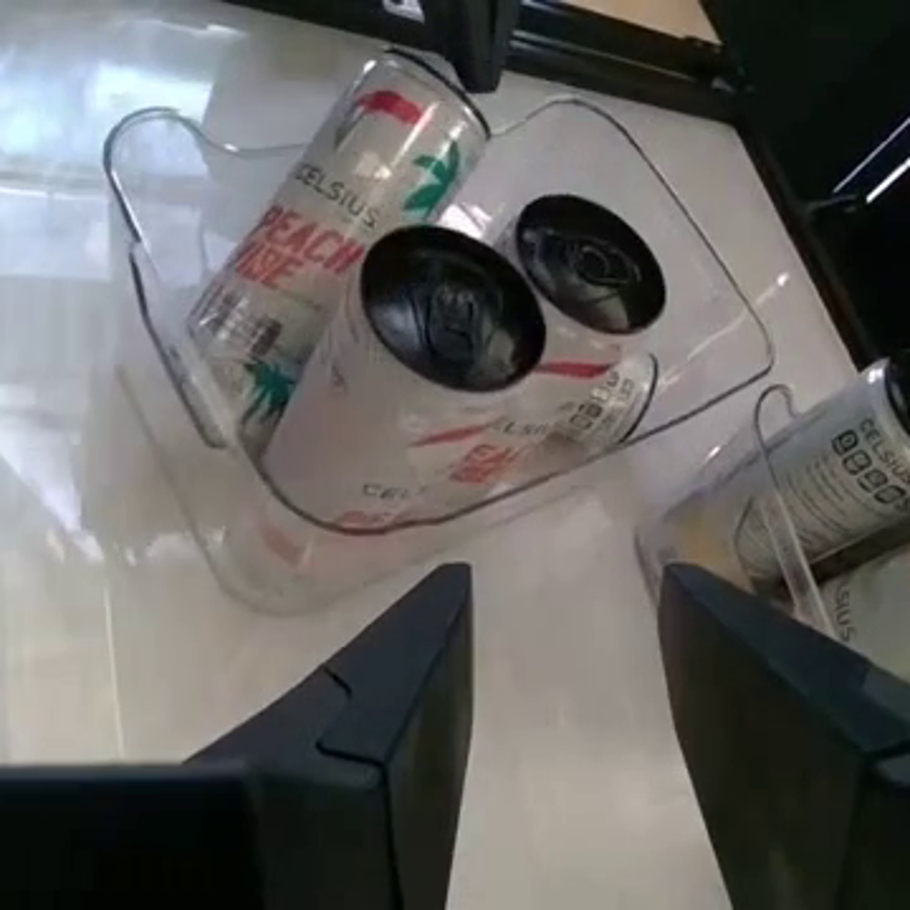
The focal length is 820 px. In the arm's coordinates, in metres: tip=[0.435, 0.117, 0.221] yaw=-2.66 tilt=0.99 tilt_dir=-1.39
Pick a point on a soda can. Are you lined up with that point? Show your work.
Soda can: at (388, 163)
Going straight down, the gripper lands at: (257, 828)
Offset right in the picture ~ -0.010 m (measured parallel to the ground, though from here the point appears right of the landing spot)
Offset up in the picture ~ 0.206 m
Picture right, in the arm's axes = (cos(yaw), sin(yaw)) = (cos(-2.66), sin(-2.66)) = (-0.886, -0.463)
Picture up, in the arm's axes = (-sin(yaw), cos(yaw)) = (0.463, -0.886)
Move = offset right * picture right + offset up * picture up = -0.010 * (-0.886, -0.463) + 0.206 * (0.463, -0.886) = (0.104, -0.178) m
Goal = tip + move = (0.435, 0.117) + (0.104, -0.178) = (0.539, -0.061) m
Length of the move = sqrt(0.104**2 + (-0.178)**2) = 0.206 m
Lined up (within 0.02 m)? 0.206 >= 0.02, so no
